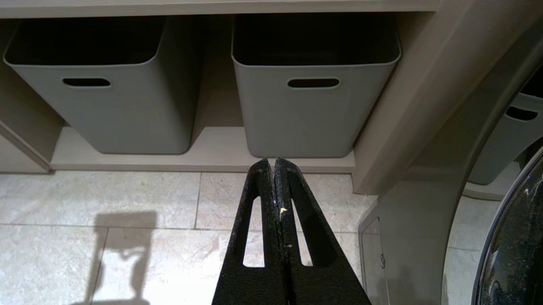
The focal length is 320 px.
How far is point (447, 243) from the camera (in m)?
0.334
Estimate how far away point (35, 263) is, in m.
0.686
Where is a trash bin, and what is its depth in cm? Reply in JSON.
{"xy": [340, 53], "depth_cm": 73.1}
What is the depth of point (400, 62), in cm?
47.1
